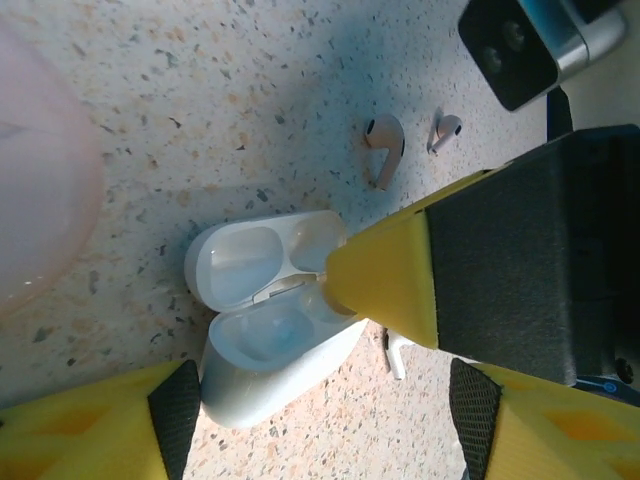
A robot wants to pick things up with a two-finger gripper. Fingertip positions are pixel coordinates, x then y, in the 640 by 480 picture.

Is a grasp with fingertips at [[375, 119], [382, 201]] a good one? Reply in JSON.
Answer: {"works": false, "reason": "slips"}

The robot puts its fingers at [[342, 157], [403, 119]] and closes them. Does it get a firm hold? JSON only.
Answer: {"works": true}

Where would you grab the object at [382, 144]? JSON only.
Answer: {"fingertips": [[351, 171], [402, 120]]}

